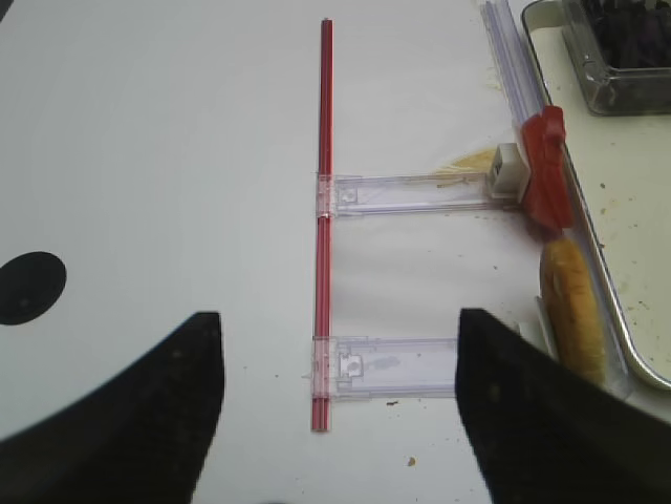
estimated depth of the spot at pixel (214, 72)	47.4 cm
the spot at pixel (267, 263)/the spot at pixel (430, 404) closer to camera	the spot at pixel (430, 404)
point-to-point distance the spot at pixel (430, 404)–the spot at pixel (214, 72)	34.3 cm
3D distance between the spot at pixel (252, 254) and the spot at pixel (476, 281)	15.7 cm
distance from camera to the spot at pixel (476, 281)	34.8 cm
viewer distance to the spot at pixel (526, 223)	37.0 cm
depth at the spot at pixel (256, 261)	36.2 cm
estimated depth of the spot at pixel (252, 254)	36.6 cm
